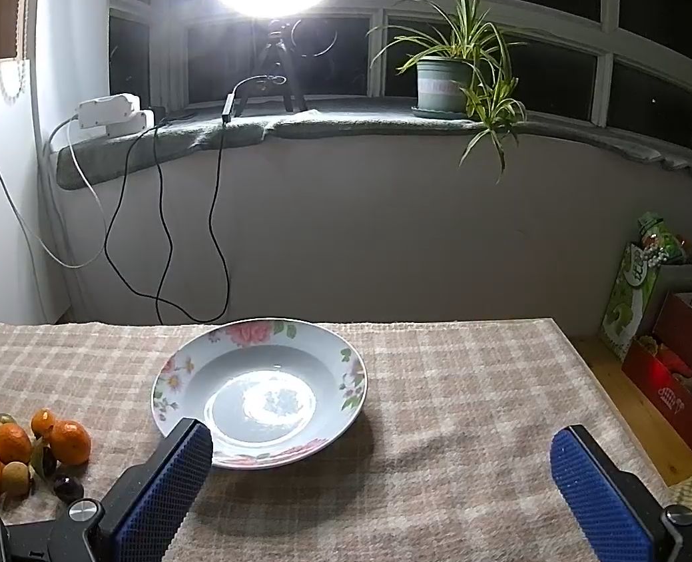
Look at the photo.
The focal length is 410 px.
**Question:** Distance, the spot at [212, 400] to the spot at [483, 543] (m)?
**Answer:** 0.245

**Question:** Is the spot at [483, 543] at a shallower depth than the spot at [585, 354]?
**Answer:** Yes.

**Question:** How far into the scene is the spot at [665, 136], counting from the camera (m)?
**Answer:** 1.356

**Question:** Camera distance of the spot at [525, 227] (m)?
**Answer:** 0.712

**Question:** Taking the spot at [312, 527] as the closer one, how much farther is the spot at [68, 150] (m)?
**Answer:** 0.367

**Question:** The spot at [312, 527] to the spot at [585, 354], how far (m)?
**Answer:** 0.785

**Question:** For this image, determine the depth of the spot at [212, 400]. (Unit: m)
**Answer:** 0.332

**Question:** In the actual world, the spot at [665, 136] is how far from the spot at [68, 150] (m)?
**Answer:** 2.121

